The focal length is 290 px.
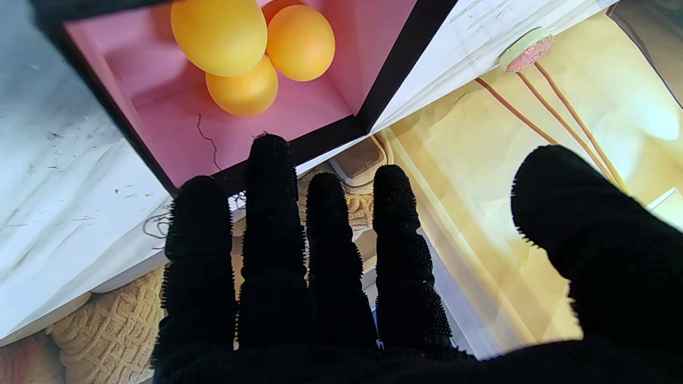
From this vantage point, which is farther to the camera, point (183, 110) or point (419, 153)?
point (419, 153)

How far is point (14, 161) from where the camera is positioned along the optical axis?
155 mm

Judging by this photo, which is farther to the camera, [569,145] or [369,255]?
[569,145]

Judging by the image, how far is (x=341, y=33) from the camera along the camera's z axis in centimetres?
17.7

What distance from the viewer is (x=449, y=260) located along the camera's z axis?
1.717 feet

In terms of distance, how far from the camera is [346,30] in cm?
17.3

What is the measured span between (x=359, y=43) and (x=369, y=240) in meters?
0.406

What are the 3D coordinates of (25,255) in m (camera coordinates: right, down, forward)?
(-0.263, 0.054, 0.239)

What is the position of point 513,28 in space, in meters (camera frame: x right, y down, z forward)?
(0.259, -0.244, 0.431)

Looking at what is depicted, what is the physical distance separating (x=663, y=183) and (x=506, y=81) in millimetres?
370

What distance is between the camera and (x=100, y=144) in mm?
180

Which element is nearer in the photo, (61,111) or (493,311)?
(61,111)

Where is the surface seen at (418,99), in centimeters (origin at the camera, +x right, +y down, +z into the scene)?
(12.9, -15.1, 47.6)

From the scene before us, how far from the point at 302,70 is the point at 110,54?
89mm

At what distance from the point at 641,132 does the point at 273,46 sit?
2.664 feet

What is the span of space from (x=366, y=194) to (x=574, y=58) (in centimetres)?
57.5

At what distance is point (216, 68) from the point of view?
12.8 centimetres

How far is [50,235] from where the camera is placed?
23.5 centimetres

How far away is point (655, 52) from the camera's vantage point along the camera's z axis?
0.664 metres

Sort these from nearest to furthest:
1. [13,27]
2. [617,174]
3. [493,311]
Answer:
[13,27], [493,311], [617,174]

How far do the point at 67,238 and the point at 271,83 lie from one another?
0.242m

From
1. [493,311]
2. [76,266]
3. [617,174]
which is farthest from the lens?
[617,174]

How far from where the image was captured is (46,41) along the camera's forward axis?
115 millimetres
